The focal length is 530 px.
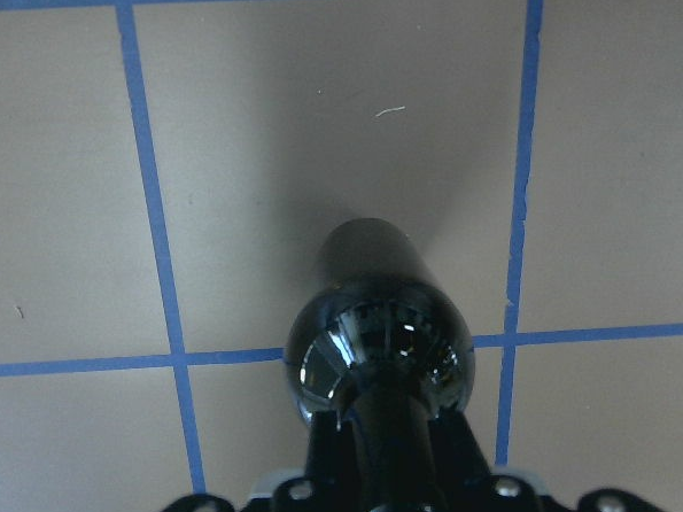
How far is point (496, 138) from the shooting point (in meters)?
0.339

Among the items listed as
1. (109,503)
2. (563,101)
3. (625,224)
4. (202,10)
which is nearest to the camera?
(202,10)

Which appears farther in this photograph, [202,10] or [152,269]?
[152,269]

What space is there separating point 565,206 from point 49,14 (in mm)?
340

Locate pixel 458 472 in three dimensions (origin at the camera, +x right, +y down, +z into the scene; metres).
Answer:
(0.028, 0.051, 0.125)

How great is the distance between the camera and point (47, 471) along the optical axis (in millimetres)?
415

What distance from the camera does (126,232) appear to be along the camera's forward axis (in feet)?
1.156

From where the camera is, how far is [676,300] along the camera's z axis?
0.382 meters

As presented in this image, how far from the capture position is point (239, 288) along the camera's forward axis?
36.8cm

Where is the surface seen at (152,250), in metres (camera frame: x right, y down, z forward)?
(-0.127, -0.003, 0.357)

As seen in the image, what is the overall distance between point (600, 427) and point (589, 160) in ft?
0.709

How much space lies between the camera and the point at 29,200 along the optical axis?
0.343 meters

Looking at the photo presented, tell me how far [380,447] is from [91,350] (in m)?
0.318

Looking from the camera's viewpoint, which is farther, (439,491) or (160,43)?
(160,43)

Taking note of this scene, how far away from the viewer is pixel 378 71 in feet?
1.060

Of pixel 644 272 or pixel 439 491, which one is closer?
pixel 439 491

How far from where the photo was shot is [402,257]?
0.819 ft

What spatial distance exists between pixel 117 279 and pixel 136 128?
0.342ft

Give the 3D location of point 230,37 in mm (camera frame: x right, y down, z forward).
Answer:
(-66, -130, 314)

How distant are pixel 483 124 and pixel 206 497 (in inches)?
11.34

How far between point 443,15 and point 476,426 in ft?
0.975

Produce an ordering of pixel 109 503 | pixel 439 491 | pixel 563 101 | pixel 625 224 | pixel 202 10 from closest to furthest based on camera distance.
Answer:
pixel 439 491 → pixel 202 10 → pixel 563 101 → pixel 625 224 → pixel 109 503

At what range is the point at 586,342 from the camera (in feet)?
1.286
